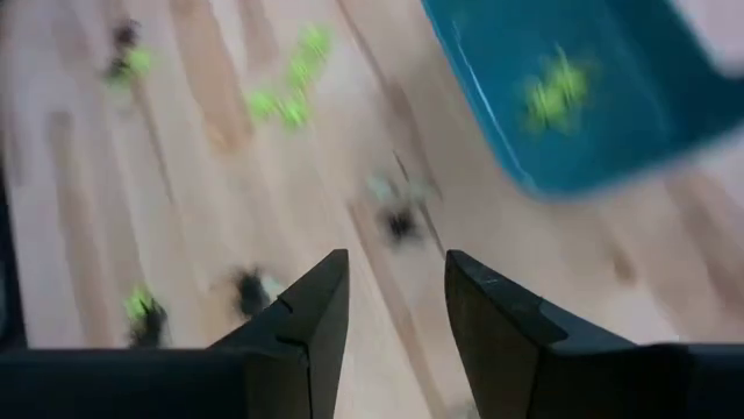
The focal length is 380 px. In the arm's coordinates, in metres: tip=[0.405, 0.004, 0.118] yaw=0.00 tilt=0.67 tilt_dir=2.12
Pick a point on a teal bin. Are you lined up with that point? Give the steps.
Teal bin: pixel (663, 105)
Where the gripper would land, going straight down: (467, 278)
Gap right in the image ≈ 0.103 m
Gap up in the image ≈ 0.086 m
Image right, in the arm's axes = (cos(yaw), sin(yaw)) = (cos(0.00), sin(0.00)) = (1.000, 0.000)
Image up, in the arm's axes = (-sin(yaw), cos(yaw)) = (0.000, 1.000)
Move = gap right × image right + gap up × image up = 0.103 × (1.000, 0.000) + 0.086 × (0.000, 1.000) = (0.103, 0.086) m
Goal = tip + move = (0.405, 0.004) + (0.103, 0.086) = (0.508, 0.090) m
Distance to move = √(0.103² + 0.086²) = 0.134 m
Lined up (within 0.02 m)? 0.134 ≥ 0.02, so no
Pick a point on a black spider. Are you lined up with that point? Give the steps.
Black spider: pixel (251, 303)
Where the gripper would land, going straight down: (467, 278)
Gap right in the image ≈ -0.143 m
Gap up in the image ≈ -0.017 m
Image right, in the arm's axes = (cos(yaw), sin(yaw)) = (cos(0.00), sin(0.00)) = (1.000, 0.000)
Image up, in the arm's axes = (-sin(yaw), cos(yaw)) = (0.000, 1.000)
Move = gap right × image right + gap up × image up = -0.143 × (1.000, 0.000) + (-0.017) × (0.000, 1.000) = (-0.143, -0.017) m
Goal = tip + move = (0.405, 0.004) + (-0.143, -0.017) = (0.262, -0.013) m
Distance to move = √((-0.143)² + (-0.017)²) = 0.144 m
Lined up (within 0.02 m)? 0.144 ≥ 0.02, so no
